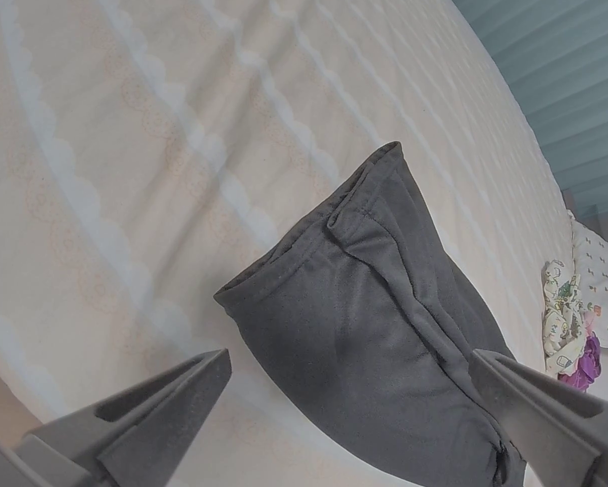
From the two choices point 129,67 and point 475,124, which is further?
point 475,124

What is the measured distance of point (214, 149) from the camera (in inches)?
6.19

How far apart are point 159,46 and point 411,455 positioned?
1.226 ft

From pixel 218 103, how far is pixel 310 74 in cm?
9.7

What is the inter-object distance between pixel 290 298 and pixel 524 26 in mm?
1632

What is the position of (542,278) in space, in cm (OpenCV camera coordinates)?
(56.3, 9.4, 46.4)

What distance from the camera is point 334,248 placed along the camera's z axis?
6.92 inches

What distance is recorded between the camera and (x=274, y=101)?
18.6 centimetres

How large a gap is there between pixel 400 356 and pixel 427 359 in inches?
1.42

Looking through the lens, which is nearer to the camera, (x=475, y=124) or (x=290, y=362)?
(x=290, y=362)

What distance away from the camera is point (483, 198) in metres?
0.342

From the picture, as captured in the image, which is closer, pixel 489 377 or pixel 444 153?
pixel 489 377

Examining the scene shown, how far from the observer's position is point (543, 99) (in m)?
0.910

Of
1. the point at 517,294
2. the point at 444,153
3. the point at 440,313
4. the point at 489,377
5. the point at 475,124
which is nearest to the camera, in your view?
the point at 489,377

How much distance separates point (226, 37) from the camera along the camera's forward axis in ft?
0.567

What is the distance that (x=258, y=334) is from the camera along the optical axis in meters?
0.138

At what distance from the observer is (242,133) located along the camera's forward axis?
16.9 centimetres

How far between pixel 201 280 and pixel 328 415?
11.3cm

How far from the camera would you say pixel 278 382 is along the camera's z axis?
0.459ft

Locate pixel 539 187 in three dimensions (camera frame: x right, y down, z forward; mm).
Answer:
(772, -181, 636)

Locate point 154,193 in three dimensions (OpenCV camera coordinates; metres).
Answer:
(-0.084, -0.026, 0.137)

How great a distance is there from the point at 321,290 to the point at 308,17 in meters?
0.277

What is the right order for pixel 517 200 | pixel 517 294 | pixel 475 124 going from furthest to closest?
pixel 517 200
pixel 475 124
pixel 517 294
